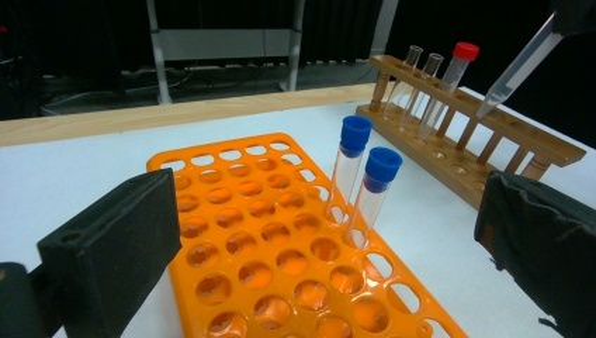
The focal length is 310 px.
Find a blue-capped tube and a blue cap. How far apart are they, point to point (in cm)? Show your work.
Blue-capped tube: at (384, 164), depth ≈ 14.6 cm
Blue cap: at (356, 127), depth ≈ 16.4 cm
Gap across the image ≈ 2.2 cm
Depth gap = 16.4 - 14.6 = 1.8 cm
Straight-line distance = √(gap across the image² + depth gap²) = √(2.2² + 1.8²) = 2.8 cm
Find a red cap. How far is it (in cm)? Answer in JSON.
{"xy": [465, 51], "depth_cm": 29.3}
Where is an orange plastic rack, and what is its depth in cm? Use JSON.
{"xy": [271, 279], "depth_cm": 16.4}
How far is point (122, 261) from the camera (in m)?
0.065
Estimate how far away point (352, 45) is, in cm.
255.2
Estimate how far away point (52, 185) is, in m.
0.265
